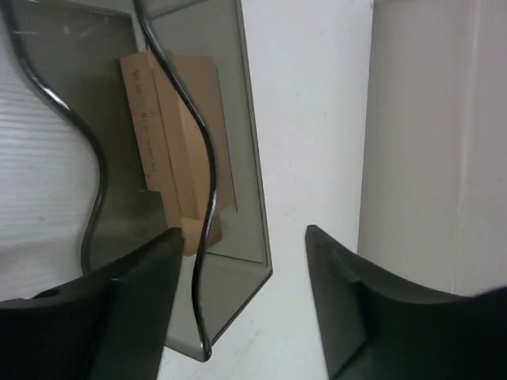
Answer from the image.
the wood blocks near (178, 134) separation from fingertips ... 6.0 cm
